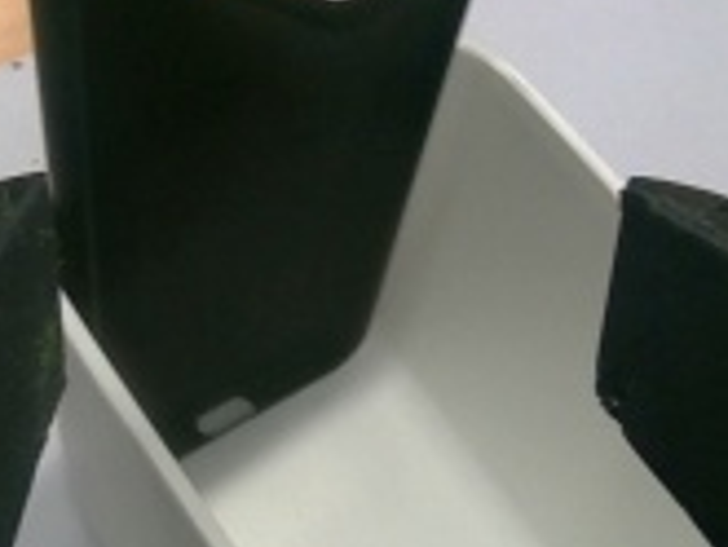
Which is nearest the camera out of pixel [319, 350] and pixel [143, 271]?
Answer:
pixel [143, 271]
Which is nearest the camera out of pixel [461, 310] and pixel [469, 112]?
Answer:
pixel [469, 112]
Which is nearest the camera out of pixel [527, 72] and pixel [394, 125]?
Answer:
pixel [394, 125]
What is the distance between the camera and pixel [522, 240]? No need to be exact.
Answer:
8 inches
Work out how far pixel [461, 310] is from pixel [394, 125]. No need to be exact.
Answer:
2 inches
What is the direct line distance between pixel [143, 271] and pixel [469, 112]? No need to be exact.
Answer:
3 inches
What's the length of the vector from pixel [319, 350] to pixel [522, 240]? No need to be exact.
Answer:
2 inches
